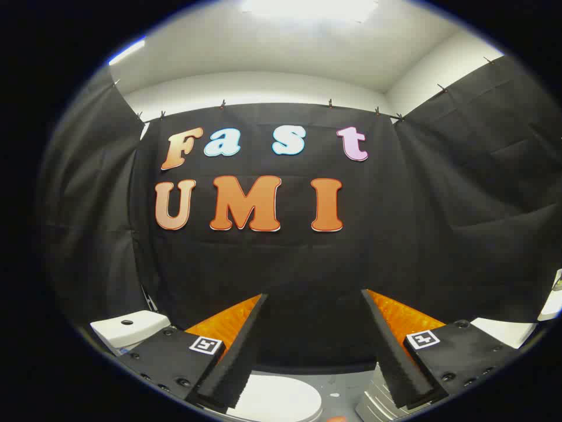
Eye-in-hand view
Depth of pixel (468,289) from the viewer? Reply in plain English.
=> Approximately 53 cm.
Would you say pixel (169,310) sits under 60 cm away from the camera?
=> Nope
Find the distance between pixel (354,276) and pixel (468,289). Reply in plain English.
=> My estimate is 67 cm.
